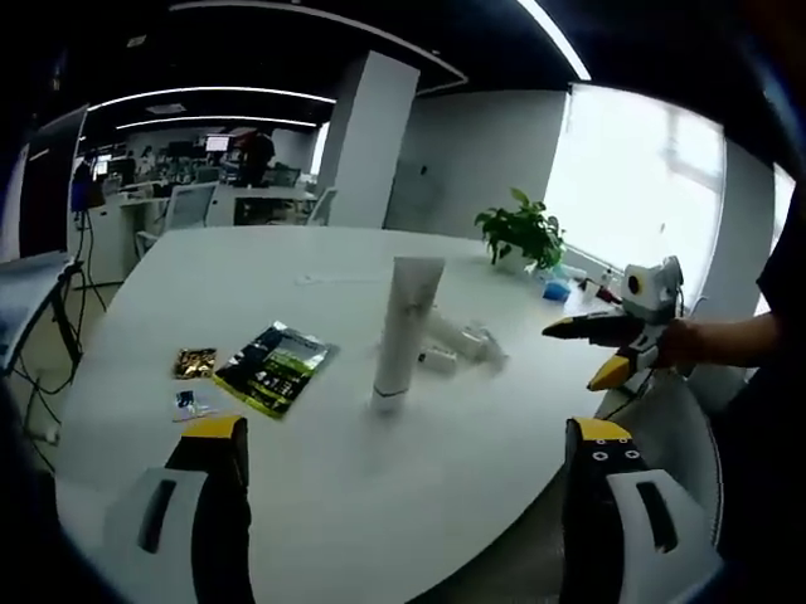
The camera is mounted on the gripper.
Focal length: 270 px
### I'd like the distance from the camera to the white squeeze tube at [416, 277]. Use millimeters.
232 mm

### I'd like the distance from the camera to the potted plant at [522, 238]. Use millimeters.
982 mm

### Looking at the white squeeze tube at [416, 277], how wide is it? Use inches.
1.5 in

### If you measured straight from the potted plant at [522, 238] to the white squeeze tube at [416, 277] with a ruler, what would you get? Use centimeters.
90.5 cm

